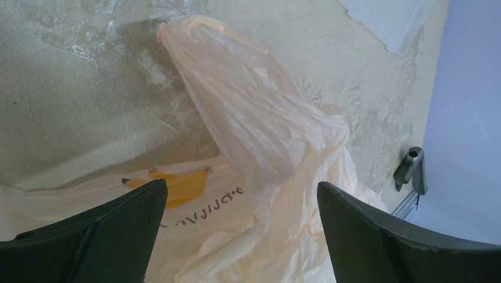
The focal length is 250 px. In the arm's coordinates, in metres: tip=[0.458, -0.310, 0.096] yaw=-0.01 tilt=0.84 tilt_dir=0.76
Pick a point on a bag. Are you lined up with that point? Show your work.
Bag: pixel (258, 234)
Spot straight below the gripper: (182, 151)
Gap right in the image: about 0.009 m
Gap up in the image: about -0.035 m
Image right, in the arm's axes = (cos(yaw), sin(yaw)) = (cos(-0.01), sin(-0.01)) = (1.000, -0.010)
Image up, in the arm's axes = (-sin(yaw), cos(yaw)) = (0.010, 1.000)
Move = gap right * image right + gap up * image up = 0.009 * (1.000, -0.010) + (-0.035) * (0.010, 1.000) = (0.009, -0.035) m
New position = tip + move = (0.458, -0.310) + (0.009, -0.035) = (0.467, -0.345) m
Distance to move = sqrt(0.009^2 + (-0.035)^2) = 0.036 m
Lined up (within 0.02 m)? 0.036 >= 0.02, so no
